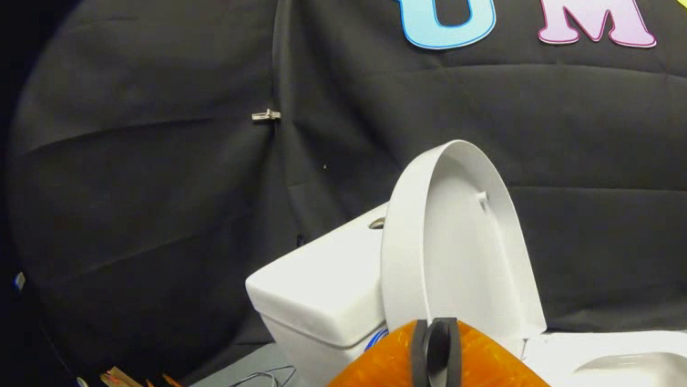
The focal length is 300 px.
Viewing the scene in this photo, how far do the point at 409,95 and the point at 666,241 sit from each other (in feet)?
2.92

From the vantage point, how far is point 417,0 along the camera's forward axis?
716 mm

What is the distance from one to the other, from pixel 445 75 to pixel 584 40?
15.82 inches

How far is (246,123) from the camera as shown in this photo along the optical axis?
96.6cm

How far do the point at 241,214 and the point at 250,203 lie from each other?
0.168ft

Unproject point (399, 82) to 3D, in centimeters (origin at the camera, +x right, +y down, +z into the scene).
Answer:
(13.8, -35.9, 78.3)

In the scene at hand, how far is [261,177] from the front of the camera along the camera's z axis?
3.341 feet

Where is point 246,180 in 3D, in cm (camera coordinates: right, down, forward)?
(-33.1, -5.2, 97.3)

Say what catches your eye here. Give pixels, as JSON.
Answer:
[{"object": "white toilet", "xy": [633, 385]}, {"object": "flush button", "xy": [376, 223]}, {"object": "tank", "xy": [323, 289]}]

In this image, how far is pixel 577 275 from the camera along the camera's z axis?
2.035 feet

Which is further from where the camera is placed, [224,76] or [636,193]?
[224,76]

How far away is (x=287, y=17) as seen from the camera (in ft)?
3.20

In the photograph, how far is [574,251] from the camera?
0.61 meters

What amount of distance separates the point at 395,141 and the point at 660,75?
78.7 cm

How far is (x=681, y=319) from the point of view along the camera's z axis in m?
0.41

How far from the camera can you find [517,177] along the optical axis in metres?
0.66

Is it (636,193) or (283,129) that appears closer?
(636,193)

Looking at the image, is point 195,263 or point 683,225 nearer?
point 683,225
